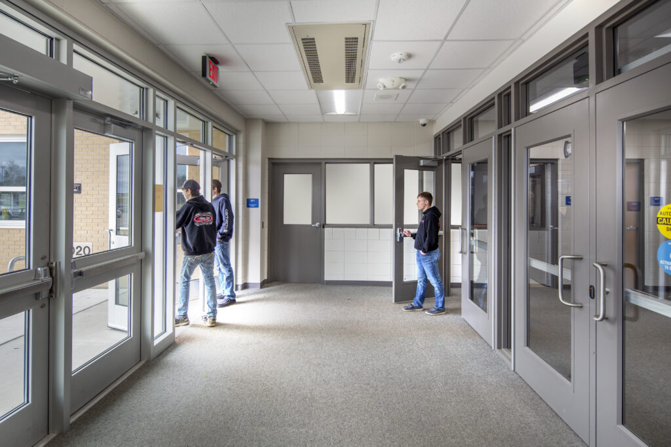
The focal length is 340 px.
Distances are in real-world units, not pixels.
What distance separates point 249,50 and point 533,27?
7.40 ft

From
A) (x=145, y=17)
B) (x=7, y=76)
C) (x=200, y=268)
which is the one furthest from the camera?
(x=200, y=268)

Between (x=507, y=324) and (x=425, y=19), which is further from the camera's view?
(x=507, y=324)

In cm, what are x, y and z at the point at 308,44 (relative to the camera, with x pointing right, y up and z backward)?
(-23, 150, -286)

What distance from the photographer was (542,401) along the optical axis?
234 cm

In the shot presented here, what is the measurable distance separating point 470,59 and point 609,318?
2.41 meters

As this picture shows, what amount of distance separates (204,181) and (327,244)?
2.21 m

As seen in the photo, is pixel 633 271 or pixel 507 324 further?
pixel 507 324

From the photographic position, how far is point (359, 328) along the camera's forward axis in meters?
3.72

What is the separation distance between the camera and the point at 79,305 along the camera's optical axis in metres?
2.20

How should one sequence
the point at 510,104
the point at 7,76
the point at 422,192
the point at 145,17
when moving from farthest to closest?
the point at 422,192
the point at 510,104
the point at 145,17
the point at 7,76

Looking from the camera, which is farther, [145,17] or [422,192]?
[422,192]

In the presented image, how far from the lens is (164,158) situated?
3.14 m

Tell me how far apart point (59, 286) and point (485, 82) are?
3898mm

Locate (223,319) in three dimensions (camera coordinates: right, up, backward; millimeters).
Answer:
(-1292, -1108, -3953)

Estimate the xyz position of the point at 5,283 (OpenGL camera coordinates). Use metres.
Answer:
(-1.63, -0.30, -1.70)

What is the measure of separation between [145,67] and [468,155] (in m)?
3.17

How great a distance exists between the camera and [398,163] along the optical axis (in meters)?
4.61

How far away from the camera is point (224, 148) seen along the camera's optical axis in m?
4.95

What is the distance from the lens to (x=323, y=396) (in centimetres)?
238

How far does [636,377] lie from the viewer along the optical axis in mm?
1637

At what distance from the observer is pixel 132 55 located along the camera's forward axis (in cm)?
257

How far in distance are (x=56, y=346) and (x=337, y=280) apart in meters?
4.14
